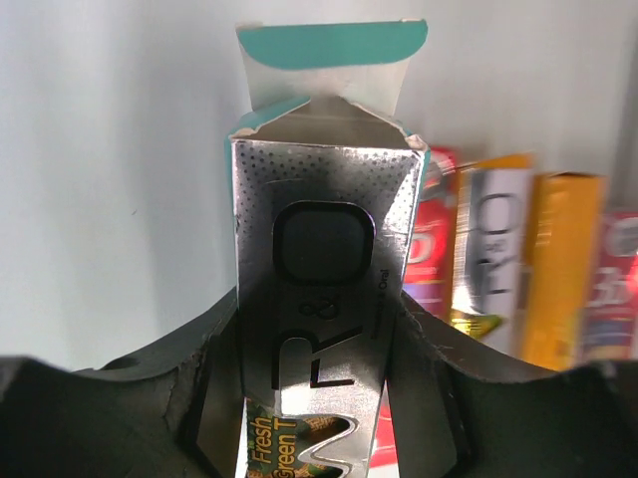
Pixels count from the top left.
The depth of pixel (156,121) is 8 inches.
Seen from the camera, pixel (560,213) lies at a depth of 9 inches.
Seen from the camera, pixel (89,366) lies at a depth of 9 inches.
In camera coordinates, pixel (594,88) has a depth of 11 inches.
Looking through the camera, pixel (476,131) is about 10 inches away.
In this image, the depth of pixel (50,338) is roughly 9 inches.
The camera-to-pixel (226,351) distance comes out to 4 inches.
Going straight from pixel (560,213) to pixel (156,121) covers 9 inches.
